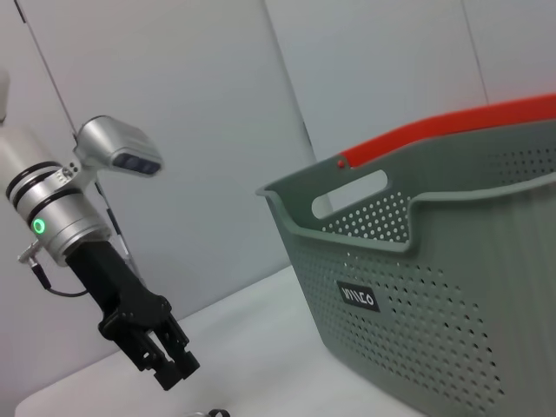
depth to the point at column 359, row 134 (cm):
81.6
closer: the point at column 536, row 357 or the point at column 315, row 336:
point at column 536, row 357
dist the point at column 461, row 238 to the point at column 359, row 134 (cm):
52.8
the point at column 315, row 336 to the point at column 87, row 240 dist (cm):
29.1
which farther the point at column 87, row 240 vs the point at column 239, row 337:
point at column 239, row 337
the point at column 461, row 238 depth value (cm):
30.6
